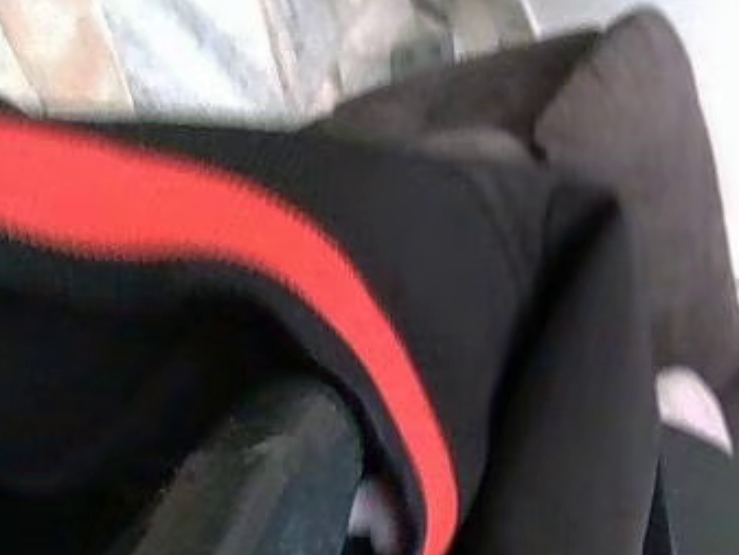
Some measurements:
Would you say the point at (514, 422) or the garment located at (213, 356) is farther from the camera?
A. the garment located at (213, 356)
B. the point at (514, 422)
B
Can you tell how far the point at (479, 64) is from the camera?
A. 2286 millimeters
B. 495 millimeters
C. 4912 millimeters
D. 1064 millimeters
D
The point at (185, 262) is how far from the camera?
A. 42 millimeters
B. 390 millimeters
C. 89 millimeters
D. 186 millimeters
C
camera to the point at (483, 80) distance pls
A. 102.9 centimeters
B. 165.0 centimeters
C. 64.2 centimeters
A
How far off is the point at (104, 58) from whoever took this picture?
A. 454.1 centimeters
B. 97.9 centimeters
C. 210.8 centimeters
B
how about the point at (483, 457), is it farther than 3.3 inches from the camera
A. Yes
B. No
A
